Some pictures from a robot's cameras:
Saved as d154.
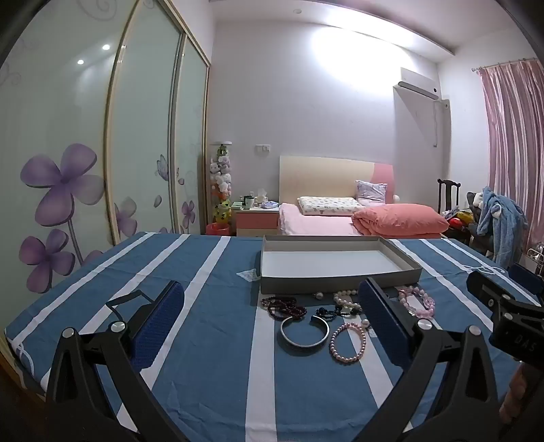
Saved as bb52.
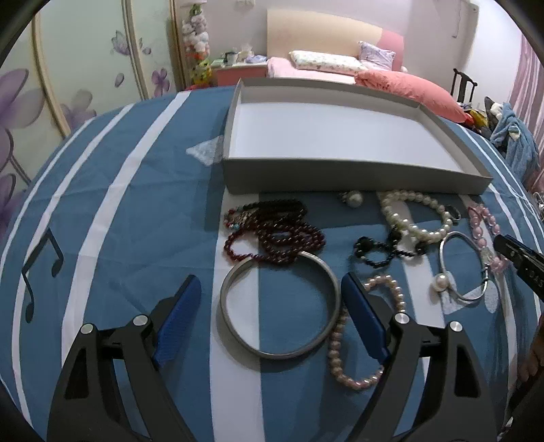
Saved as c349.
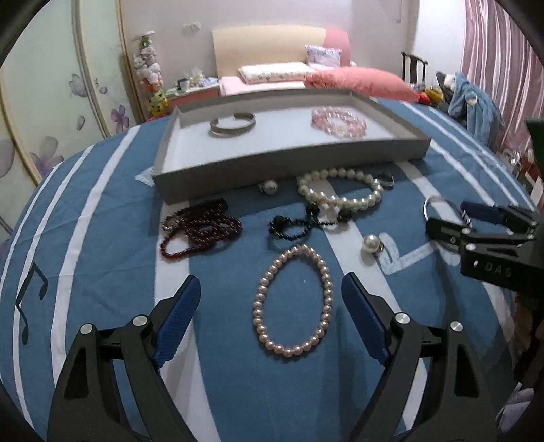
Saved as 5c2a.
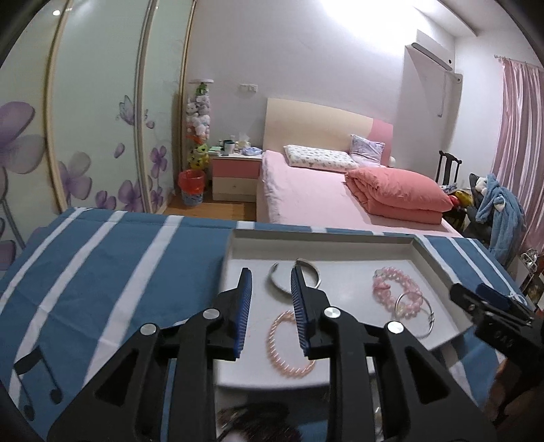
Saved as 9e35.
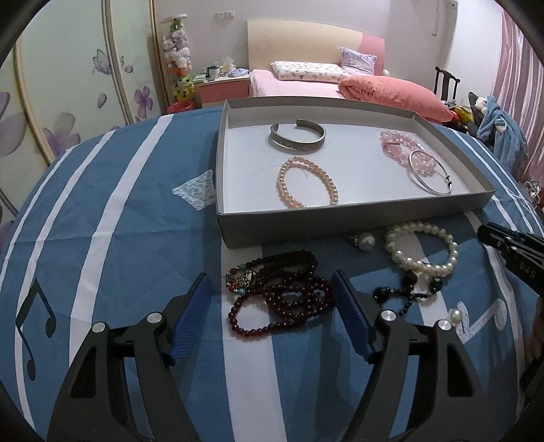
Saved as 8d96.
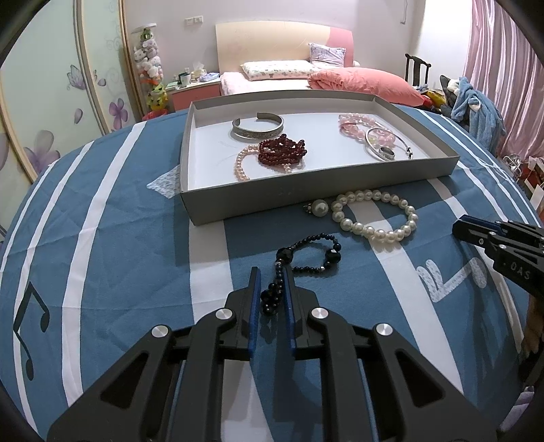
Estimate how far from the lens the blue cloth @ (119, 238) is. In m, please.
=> 0.14
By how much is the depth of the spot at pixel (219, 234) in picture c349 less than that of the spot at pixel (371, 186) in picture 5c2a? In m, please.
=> 1.02
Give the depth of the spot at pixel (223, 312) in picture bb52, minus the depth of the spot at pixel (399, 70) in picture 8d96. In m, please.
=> -1.83
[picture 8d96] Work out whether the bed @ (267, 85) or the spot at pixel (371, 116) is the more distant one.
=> bed @ (267, 85)
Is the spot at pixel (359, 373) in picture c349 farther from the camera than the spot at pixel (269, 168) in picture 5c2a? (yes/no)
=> no
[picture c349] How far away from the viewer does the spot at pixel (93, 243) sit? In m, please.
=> 0.15
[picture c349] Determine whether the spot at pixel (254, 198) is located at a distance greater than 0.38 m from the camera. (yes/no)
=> no
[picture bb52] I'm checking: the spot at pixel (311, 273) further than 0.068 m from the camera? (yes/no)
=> yes
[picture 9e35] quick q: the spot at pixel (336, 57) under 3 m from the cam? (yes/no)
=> yes
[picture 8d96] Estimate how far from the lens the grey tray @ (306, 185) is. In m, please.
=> 0.15
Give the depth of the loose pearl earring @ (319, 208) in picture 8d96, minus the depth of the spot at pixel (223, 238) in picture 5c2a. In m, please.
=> -0.17
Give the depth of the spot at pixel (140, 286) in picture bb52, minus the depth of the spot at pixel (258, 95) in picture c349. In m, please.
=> -0.19
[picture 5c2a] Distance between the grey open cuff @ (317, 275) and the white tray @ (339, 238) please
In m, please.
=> 0.08
